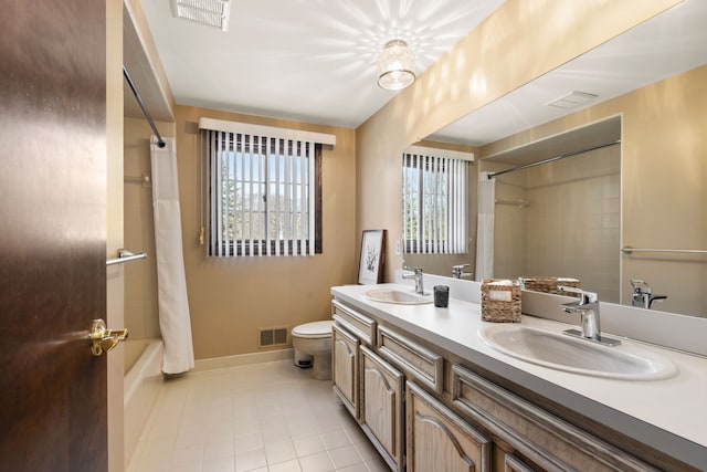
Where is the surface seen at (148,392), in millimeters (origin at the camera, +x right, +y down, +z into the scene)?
(-1382, 1058, 2199)

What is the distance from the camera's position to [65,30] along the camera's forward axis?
1.94 ft

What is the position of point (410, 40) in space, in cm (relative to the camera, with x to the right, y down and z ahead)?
(34, -117, 195)

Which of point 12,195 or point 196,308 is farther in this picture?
point 196,308

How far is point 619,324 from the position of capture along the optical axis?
1.19 meters

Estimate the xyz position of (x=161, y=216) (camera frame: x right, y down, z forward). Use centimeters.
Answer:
(-156, -16, 266)

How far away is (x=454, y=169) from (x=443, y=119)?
1.07 ft

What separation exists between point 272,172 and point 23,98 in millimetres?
2676

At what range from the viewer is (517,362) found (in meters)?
0.93

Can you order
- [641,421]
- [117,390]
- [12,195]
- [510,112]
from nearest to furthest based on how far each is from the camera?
[12,195] < [641,421] < [117,390] < [510,112]

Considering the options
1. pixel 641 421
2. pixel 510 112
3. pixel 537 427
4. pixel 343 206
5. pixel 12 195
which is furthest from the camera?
pixel 343 206

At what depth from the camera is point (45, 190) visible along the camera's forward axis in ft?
1.73

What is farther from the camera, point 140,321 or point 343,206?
point 343,206

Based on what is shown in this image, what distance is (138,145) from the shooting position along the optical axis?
272 cm

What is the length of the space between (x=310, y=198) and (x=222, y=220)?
0.85 meters

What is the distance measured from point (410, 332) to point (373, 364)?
16.7 inches

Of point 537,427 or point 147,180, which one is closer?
point 537,427

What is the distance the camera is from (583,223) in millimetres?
1359

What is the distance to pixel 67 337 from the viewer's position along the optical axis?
0.60m

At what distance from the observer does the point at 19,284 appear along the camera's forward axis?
1.49ft

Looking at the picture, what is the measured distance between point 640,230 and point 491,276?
74 cm

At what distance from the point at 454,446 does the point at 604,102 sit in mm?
1404

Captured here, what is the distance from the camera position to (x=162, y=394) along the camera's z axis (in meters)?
2.51
